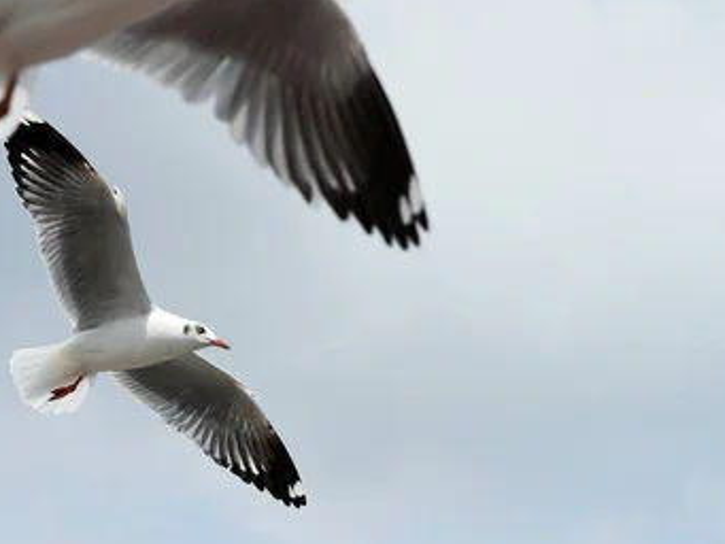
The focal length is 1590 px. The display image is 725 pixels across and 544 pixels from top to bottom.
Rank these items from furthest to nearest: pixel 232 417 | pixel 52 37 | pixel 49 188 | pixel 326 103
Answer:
1. pixel 232 417
2. pixel 49 188
3. pixel 326 103
4. pixel 52 37

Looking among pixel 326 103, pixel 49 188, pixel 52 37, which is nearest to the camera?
pixel 52 37

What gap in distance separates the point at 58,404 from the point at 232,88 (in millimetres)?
4076

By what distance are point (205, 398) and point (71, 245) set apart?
1.47 metres

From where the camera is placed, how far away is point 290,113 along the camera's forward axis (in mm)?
3687

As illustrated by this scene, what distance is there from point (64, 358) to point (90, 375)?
293 mm

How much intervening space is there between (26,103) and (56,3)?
361 mm

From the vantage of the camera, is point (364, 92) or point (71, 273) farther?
point (71, 273)

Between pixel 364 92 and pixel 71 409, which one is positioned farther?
pixel 71 409

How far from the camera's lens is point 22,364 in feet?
23.9

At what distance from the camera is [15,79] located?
3.31 m

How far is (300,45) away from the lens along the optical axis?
3692 millimetres

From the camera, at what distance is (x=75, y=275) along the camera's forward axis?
7.12m

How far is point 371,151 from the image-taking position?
3657 millimetres

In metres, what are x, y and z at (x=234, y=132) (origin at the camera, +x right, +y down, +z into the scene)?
(-0.29, -0.32, 3.69)

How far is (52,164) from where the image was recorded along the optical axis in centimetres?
687

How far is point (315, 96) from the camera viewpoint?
3.69 metres

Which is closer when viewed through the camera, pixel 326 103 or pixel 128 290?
pixel 326 103

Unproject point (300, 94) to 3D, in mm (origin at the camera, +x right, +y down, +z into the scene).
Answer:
(-143, -412, 3694)

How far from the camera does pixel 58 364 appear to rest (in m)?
7.19

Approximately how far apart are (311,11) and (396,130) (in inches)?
13.2

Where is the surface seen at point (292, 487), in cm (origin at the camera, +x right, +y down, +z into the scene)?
(-37, 113, 837)

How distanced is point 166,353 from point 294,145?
12.0 feet
